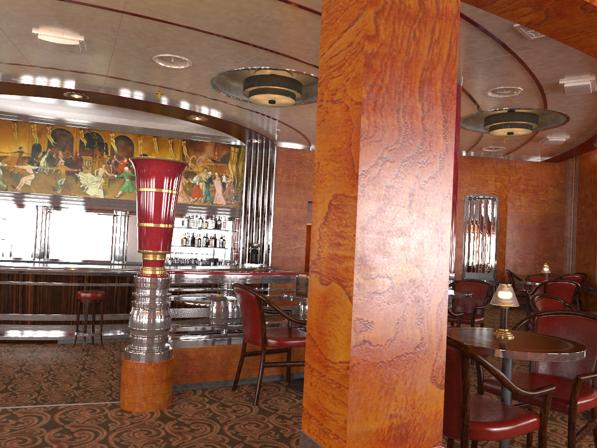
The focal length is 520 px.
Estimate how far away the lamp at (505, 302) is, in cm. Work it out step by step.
Endpoints: (507, 283), (499, 338)
Actual size ≈ 26.4 cm
Size in pixels = √((507 - 499)² + (338 - 283)²) = 56 px
Distance = focal length × actual size / size in pixels = 520 × 26.4 / 56 = 245.1 cm
